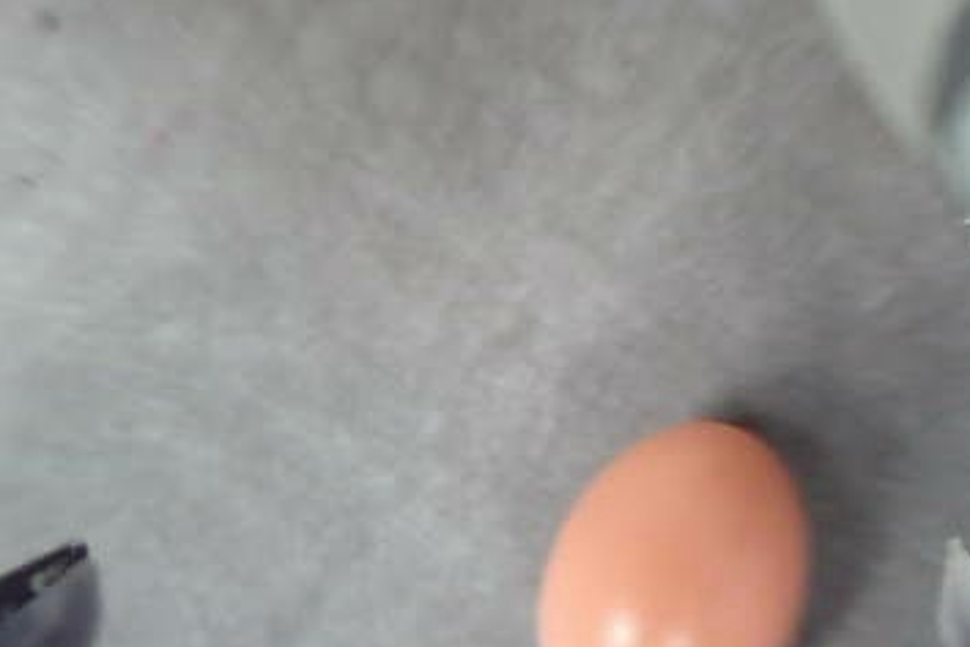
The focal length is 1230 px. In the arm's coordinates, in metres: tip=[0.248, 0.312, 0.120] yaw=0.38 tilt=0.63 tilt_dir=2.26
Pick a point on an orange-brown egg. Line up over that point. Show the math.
Orange-brown egg: pixel (678, 590)
Going straight down, the gripper lands at: (638, 598)
Error right in the picture ≈ 0.007 m
Error up in the picture ≈ 0.001 m
Picture right, in the arm's axes = (cos(yaw), sin(yaw)) = (cos(0.38), sin(0.38)) = (0.929, 0.371)
Picture up, in the arm's axes = (-sin(yaw), cos(yaw)) = (-0.371, 0.929)
Move = error right × picture right + error up × picture up = 0.007 × (0.929, 0.371) + 0.001 × (-0.371, 0.929) = (0.006, 0.004) m
Target = tip + move = (0.248, 0.312) + (0.006, 0.004) = (0.254, 0.316) m
Distance to move = √(0.006² + 0.004²) = 0.007 m
Lined up to begin with (within 0.02 m)? 0.007 < 0.02, so yes
